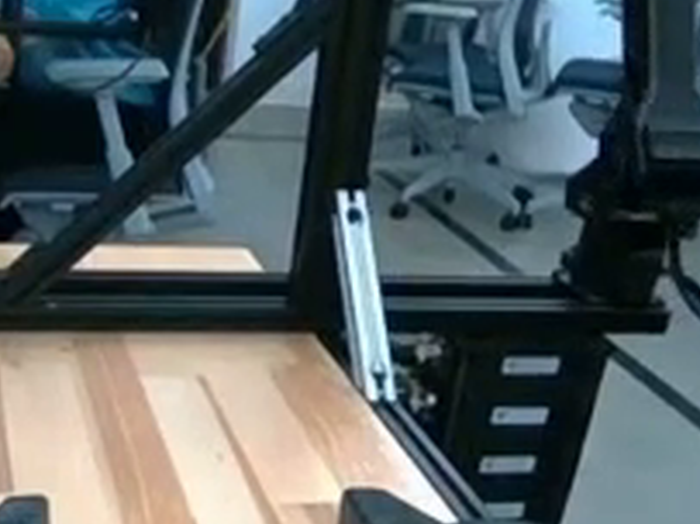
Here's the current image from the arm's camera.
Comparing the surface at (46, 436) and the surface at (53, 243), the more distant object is the surface at (53, 243).
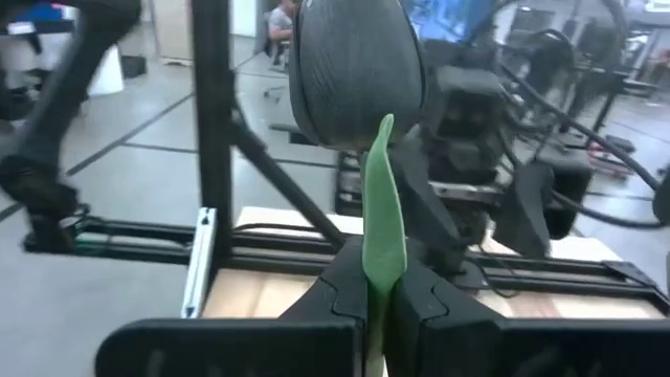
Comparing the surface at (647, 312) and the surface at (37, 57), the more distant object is the surface at (37, 57).
